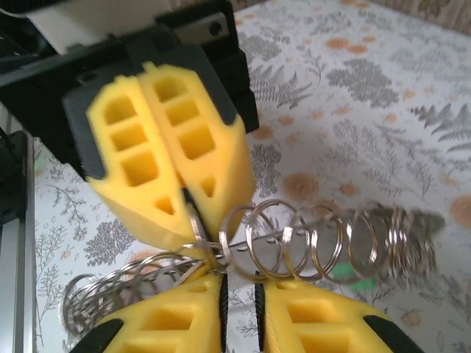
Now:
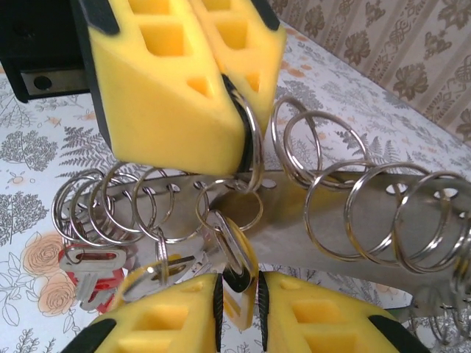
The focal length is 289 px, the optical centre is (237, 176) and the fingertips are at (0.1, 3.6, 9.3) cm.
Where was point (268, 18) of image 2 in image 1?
[225, 111]
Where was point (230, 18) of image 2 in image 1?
[190, 127]
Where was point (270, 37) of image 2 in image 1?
[226, 135]
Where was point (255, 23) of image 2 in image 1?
[214, 122]
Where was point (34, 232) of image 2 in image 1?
[130, 252]
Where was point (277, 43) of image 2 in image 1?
[233, 139]
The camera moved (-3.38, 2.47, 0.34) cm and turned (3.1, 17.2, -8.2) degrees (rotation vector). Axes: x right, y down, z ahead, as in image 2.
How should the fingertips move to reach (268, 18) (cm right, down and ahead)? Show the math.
In image 1: (225, 111)
Lens distortion: small
Corrected for the turn = (225, 111) rotated by (-3.1, -17.2, 8.2) degrees = (144, 117)
Shift in x = 144 - 268 = -124 px
Pixels from centre = 144 - 237 = -93 px
Depth = (focal length · move right - pixels from centre · move ahead) / shift = (289 · (-3.38) - (-93) · 0.34) / (-124) = (-976.82 - (-31.62)) / (-124) = -945.2 / (-124) = 7.6 cm
Right of the camera = (x - centre x) · depth / focal length = (268 - 237) · 7.6 / 289 = 0.8 cm
Down from the camera = (y - centre y) · depth / focal length = (18 - 176) · 7.6 / 289 = -4.2 cm
From the fingertips = (right, down, depth) - fingertips = (0.8, -4.2, 7.6) - (0.1, 3.6, 9.3) = (0.7, -7.8, -1.7) cm
Between the fingers? no
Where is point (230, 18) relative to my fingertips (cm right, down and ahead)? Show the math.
In image 1: (190, 127)
Lens distortion: small
Corrected for the turn = (190, 127) rotated by (-3.1, -17.2, 8.2) degrees = (102, 126)
Shift in x = 102 - 230 = -128 px
Pixels from centre = 102 - 237 = -135 px
Depth = (focal length · move right - pixels from centre · move ahead) / shift = (289 · (-3.38) - (-135) · 0.34) / (-128) = (-976.82 - (-45.9)) / (-128) = -930.92 / (-128) = 7.3 cm
Right of the camera = (x - centre x) · depth / focal length = (230 - 237) · 7.3 / 289 = -0.2 cm
Down from the camera = (y - centre y) · depth / focal length = (18 - 176) · 7.3 / 289 = -4.0 cm
From the fingertips = (right, down, depth) - fingertips = (-0.2, -4.0, 7.3) - (0.1, 3.6, 9.3) = (-0.3, -7.6, -2.0) cm
Between the fingers? no
